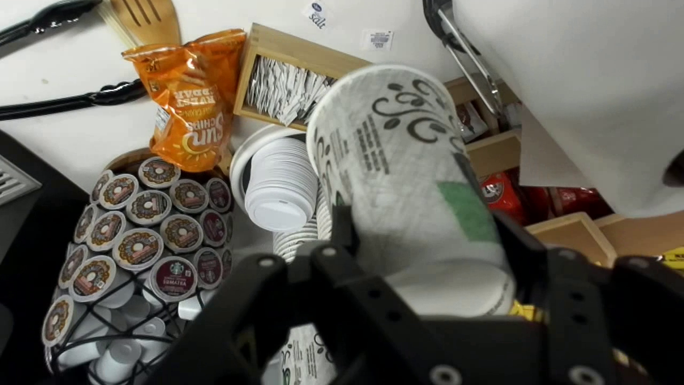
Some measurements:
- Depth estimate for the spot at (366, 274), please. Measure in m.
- 0.107 m, roughly.
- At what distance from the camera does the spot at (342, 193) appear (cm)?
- That's 16.8 cm.
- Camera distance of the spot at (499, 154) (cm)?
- Estimated at 44.0 cm.
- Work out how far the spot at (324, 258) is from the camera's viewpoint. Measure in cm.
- About 12.0 cm from the camera.
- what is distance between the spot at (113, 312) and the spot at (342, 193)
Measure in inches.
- 15.2 in or so.
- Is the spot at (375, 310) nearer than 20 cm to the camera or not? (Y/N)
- Y.
